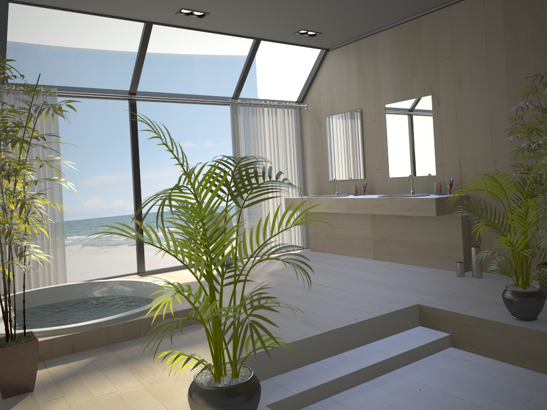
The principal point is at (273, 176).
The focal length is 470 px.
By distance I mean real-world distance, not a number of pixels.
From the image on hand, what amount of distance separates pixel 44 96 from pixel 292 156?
3224 mm

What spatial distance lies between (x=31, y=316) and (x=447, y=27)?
4.76m

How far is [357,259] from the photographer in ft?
19.0

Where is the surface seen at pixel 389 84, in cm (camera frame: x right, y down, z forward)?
(136, -109, 556)

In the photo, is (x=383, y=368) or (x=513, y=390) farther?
(x=383, y=368)

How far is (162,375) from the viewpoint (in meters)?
2.57

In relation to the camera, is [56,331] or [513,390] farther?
[56,331]

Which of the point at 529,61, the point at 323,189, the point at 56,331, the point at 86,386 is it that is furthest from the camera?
the point at 323,189

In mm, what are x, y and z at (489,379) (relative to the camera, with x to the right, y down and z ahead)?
(1319, 1241, 2894)

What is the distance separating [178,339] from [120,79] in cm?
1376

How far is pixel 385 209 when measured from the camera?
4.99 meters

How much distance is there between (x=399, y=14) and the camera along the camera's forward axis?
5.16 m

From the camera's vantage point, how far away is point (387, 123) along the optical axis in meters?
5.61

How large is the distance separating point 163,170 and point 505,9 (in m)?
13.0

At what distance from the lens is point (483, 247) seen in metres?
4.67

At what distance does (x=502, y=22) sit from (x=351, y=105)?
6.81ft

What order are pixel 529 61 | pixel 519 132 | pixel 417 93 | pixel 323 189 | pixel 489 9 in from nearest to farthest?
1. pixel 519 132
2. pixel 529 61
3. pixel 489 9
4. pixel 417 93
5. pixel 323 189

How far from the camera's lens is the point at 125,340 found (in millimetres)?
3174

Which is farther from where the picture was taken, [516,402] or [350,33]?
[350,33]

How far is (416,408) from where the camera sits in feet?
8.49

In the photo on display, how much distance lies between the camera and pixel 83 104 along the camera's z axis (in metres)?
14.9

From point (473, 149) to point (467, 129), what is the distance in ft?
0.70

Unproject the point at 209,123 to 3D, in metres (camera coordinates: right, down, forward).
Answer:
(-2.23, -1.87, 16.50)
